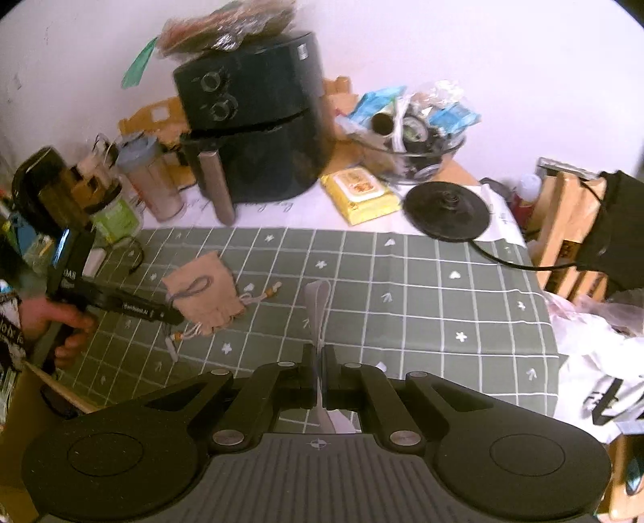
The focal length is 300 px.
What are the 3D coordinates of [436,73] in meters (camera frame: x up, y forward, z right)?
(0.497, 0.561, 0.287)

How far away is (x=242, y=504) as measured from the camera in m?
0.04

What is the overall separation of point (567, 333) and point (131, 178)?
782mm

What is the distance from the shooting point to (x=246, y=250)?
1.579ft

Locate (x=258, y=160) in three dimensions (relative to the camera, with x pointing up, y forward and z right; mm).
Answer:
(197, 465, -98)

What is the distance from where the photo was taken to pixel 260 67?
0.37 metres

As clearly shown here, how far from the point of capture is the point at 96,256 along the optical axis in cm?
51.3

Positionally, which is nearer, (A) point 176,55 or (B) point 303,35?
(A) point 176,55

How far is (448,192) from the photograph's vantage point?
0.45 meters

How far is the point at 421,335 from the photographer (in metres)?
0.35

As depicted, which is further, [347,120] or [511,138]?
[511,138]

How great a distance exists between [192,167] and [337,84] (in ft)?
1.33

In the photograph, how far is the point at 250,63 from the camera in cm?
36.3

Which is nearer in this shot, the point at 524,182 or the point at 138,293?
the point at 138,293

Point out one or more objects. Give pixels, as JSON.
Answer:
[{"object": "strap", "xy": [318, 302]}]

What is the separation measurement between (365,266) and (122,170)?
0.46 meters

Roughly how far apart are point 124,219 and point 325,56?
0.59m

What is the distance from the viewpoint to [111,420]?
5.4 centimetres
